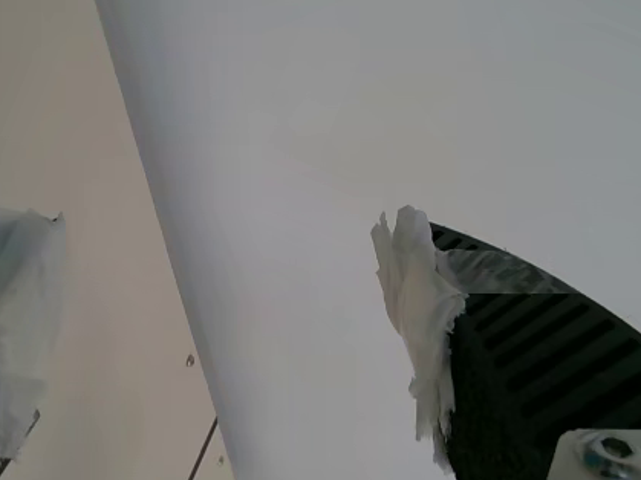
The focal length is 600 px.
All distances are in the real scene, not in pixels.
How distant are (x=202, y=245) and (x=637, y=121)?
1.306ft

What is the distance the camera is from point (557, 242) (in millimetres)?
489

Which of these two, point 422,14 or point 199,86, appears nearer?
point 422,14

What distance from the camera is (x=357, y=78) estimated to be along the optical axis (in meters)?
0.442

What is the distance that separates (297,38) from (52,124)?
18.4 cm

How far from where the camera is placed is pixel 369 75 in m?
0.438

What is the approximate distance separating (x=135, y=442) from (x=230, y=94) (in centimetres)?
36.0

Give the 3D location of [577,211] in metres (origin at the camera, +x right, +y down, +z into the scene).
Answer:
(0.191, -0.022, 0.466)

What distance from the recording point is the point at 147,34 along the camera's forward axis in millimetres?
461

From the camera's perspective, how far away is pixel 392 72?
0.431m

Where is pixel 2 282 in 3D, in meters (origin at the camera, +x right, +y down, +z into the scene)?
(-0.055, 0.007, 0.099)

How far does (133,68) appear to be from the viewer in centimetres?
48.4

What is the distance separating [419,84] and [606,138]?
0.426 feet

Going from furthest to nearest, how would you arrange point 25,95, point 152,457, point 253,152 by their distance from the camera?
1. point 152,457
2. point 253,152
3. point 25,95

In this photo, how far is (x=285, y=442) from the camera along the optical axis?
0.845 metres

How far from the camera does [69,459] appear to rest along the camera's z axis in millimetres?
479

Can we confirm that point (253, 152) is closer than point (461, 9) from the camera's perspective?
No

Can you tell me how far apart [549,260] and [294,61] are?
0.259m

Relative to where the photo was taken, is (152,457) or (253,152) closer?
(253,152)

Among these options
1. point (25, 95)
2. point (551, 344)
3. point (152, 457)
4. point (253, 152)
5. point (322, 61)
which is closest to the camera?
point (551, 344)

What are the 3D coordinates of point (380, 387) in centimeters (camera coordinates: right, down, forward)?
(6.5, 16.5, 68.5)

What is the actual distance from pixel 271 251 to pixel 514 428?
0.521m

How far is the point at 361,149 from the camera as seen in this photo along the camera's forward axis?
484 mm
